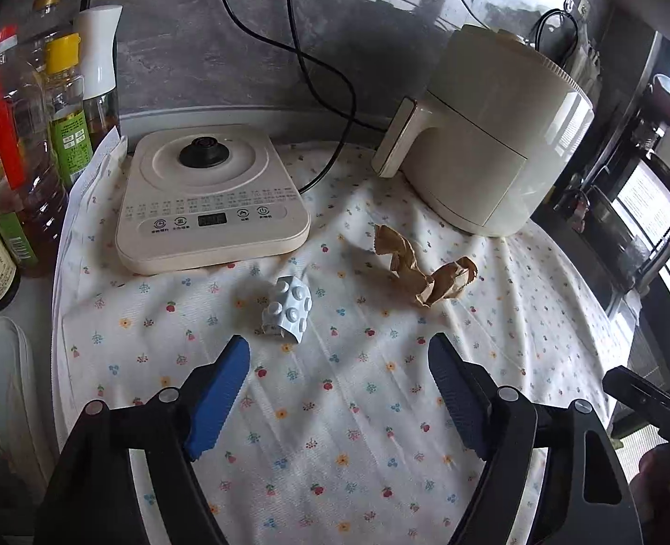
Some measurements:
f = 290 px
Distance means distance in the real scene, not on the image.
> Estimate the distance that separates the spot at pixel x=570, y=317 and the spot at pixel x=380, y=383.
Approximately 33.4 cm.
> is the spot at pixel x=306, y=477 further away than 24 cm from cam
Write 1 for yes and 0 for no.
0
> The spot at pixel x=570, y=317 vs the spot at pixel x=483, y=39: is the first one nearer the camera? Write 1 for yes and 0 for no.
0
> Measure how far the spot at pixel x=136, y=72 and the spot at pixel x=483, y=39 are from each other.
Approximately 41.1 cm.
> Estimate the camera's range to the spot at pixel x=380, y=383.
Approximately 19.6 cm.
